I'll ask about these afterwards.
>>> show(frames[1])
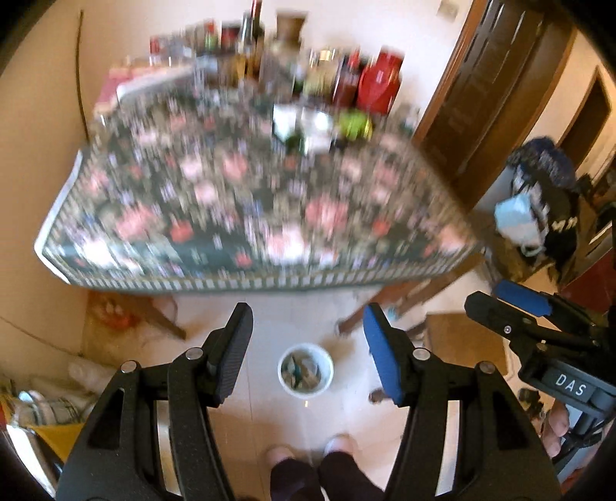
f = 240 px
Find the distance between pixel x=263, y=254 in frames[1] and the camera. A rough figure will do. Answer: 11 inches
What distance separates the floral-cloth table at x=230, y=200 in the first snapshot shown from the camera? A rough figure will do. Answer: 12 inches
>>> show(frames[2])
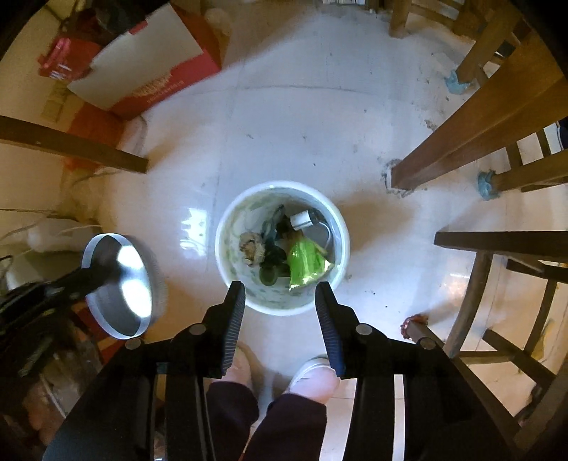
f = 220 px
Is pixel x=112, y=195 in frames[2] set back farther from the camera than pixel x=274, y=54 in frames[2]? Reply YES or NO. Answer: YES
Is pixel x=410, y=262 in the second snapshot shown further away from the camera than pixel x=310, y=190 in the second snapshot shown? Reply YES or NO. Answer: YES
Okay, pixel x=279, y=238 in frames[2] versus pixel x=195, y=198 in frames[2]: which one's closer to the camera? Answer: Pixel x=279, y=238 in frames[2]
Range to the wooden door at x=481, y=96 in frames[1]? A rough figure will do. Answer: 43 inches
